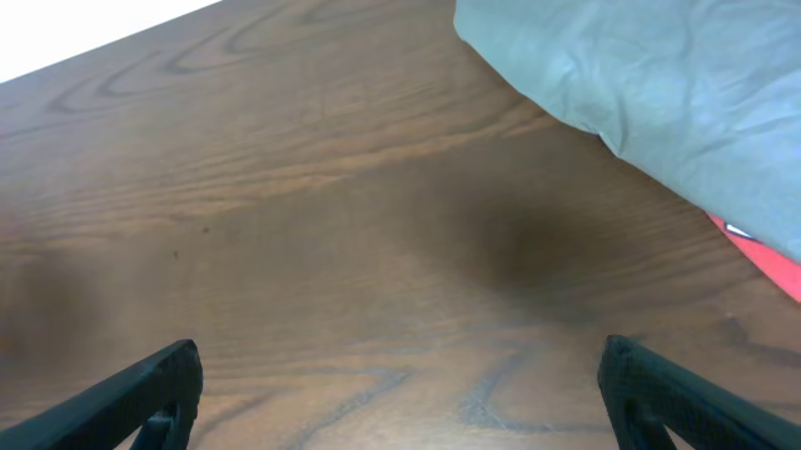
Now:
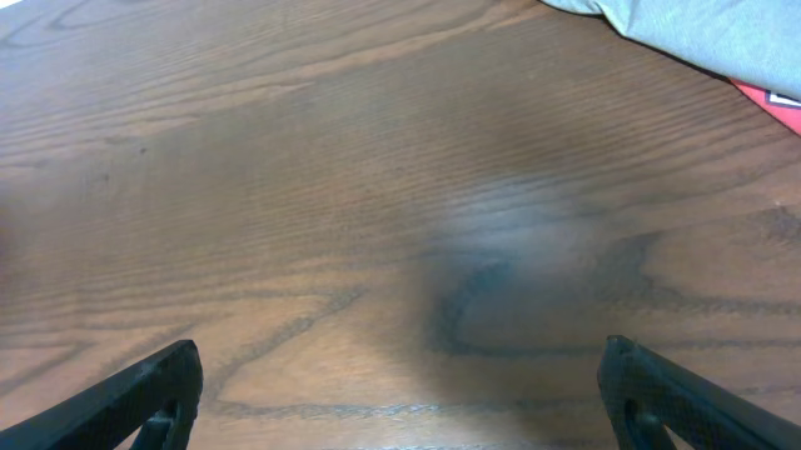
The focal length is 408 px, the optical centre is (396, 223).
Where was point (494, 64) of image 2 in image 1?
[510, 171]
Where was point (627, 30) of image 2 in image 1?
[619, 153]
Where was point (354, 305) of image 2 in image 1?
[404, 383]
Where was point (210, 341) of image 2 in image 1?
[287, 410]
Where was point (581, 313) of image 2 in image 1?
[581, 398]
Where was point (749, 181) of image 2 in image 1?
[710, 295]
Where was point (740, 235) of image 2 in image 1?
[701, 340]
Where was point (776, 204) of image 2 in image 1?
[728, 316]
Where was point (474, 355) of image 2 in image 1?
[500, 429]
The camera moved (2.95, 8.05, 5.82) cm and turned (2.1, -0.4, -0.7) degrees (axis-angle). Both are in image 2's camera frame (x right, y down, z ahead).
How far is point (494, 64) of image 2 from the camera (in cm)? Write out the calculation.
Match in image 1: (510, 171)
Lens distortion: small
Corrected for the turn = (510, 171) rotated by (-2.1, 0.4, 0.7) degrees = (513, 187)
Shift in y = 187 - 64 = 123 px
Pixels from centre = 187 - 223 = -36 px
Depth = (focal length * move down - pixels from centre * move ahead) / shift = (408 * 8.05 - (-36) * 5.82) / 123 = (3284.4 - (-209.52)) / 123 = 3493.92 / 123 = 28.4 cm
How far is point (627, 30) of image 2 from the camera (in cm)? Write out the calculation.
Match in image 1: (619, 153)
Lens distortion: small
Corrected for the turn = (619, 153) rotated by (-2.1, 0.4, 0.7) degrees = (622, 171)
Shift in y = 171 - 30 = 141 px
Pixels from centre = 171 - 223 = -52 px
Depth = (focal length * move down - pixels from centre * move ahead) / shift = (408 * 8.05 - (-52) * 5.82) / 141 = (3284.4 - (-302.64)) / 141 = 3587.04 / 141 = 25.4 cm
